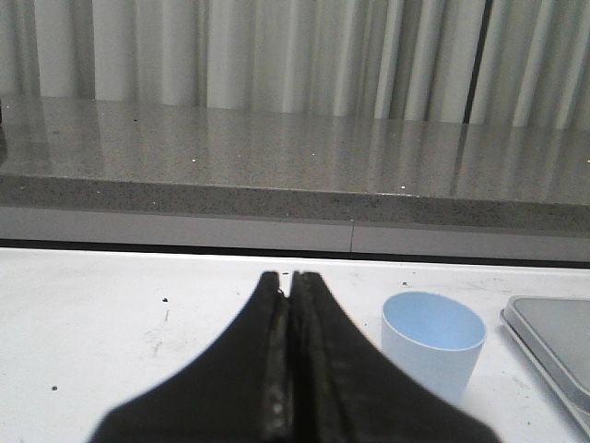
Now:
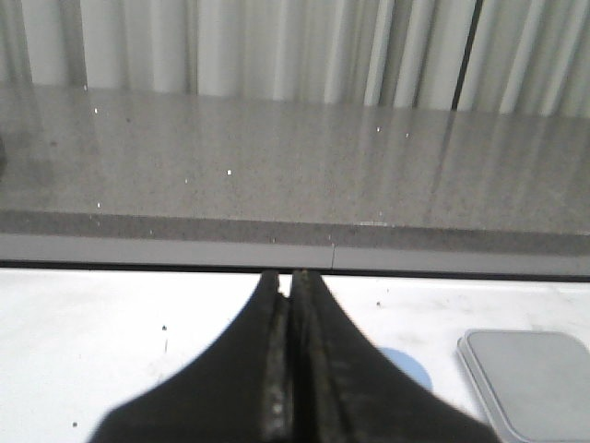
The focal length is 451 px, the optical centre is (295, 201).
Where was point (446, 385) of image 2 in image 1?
[493, 357]
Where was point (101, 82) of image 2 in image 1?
[109, 96]
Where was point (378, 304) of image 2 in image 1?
[404, 283]
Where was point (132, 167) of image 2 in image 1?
[136, 150]
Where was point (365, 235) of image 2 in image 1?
[387, 209]
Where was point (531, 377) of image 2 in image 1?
out of view
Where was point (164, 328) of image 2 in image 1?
[165, 300]
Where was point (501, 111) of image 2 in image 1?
[515, 125]
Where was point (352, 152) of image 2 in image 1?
[366, 147]
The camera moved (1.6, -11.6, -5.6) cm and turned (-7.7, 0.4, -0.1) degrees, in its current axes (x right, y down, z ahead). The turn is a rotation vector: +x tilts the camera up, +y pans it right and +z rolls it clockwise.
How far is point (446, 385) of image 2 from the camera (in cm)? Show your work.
Match in image 1: (493, 357)
Lens distortion: small
With the camera's turn undone = (493, 357) rotated by (7.7, -0.4, 0.1) degrees = (482, 292)
Shift in y = 292 - 385 = -93 px
Pixels from centre = 292 - 201 = 91 px
Depth = (focal length * move down - pixels from centre * move ahead) / shift = (451 * (-11.6) - 91 * (-5.6)) / (-93) = (-5231.6 - (-509.6)) / (-93) = -4722 / (-93) = 50.8 cm
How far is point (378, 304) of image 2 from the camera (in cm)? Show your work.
Match in image 1: (404, 283)
Lens distortion: small
With the camera's turn undone = (404, 283) rotated by (7.7, -0.4, 0.1) degrees = (399, 222)
Shift in y = 222 - 304 = -82 px
Pixels from centre = 222 - 201 = 21 px
Depth = (focal length * move down - pixels from centre * move ahead) / shift = (451 * (-11.6) - 21 * (-5.6)) / (-82) = (-5231.6 - (-117.6)) / (-82) = -5114 / (-82) = 62.4 cm
